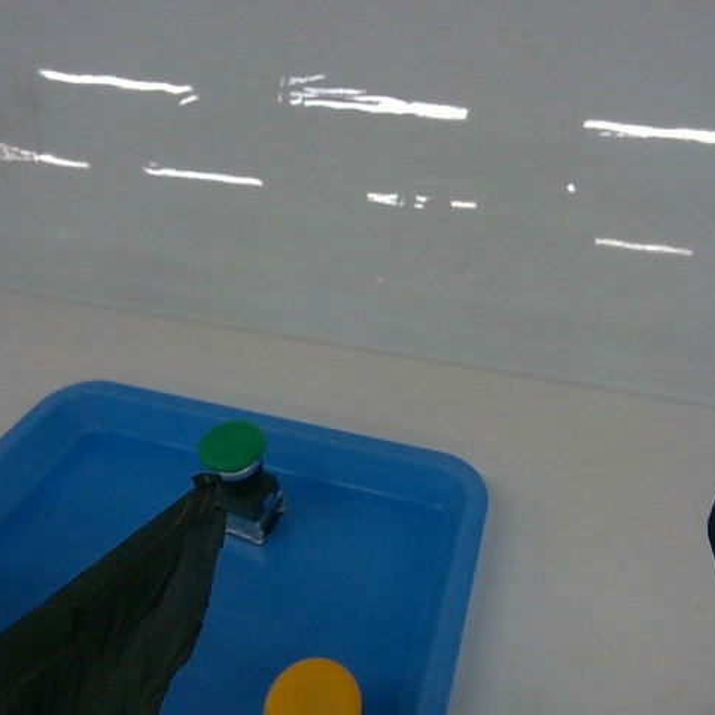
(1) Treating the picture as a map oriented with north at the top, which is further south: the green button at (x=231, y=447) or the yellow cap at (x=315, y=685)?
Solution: The yellow cap.
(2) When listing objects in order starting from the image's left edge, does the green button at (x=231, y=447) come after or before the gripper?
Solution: Before.
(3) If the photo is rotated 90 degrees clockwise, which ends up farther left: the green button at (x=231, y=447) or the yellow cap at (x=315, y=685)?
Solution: The yellow cap.
